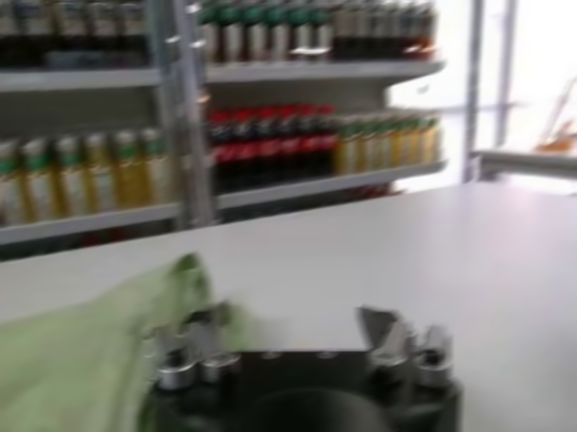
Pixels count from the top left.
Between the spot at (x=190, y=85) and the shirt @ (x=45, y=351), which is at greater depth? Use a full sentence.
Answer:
When the spot at (x=190, y=85) and the shirt @ (x=45, y=351) are compared by camera distance, the farther is the spot at (x=190, y=85).
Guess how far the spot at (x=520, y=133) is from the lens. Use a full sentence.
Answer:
The depth of the spot at (x=520, y=133) is 250.9cm.
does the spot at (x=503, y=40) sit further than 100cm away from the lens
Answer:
Yes
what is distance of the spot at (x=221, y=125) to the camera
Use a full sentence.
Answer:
From the look of it, the spot at (x=221, y=125) is 110.7cm from the camera.
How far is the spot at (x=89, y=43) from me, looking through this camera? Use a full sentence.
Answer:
The spot at (x=89, y=43) lies at roughly 96.2cm from the camera.
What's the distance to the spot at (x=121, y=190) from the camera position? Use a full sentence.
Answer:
The picture puts the spot at (x=121, y=190) at a depth of 103.1cm.
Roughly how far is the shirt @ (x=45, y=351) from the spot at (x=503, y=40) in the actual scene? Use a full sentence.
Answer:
The straight-line distance between the shirt @ (x=45, y=351) and the spot at (x=503, y=40) is 268.0cm.
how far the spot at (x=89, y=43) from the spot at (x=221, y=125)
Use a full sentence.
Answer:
Between the spot at (x=89, y=43) and the spot at (x=221, y=125), the distance is 39.0cm.
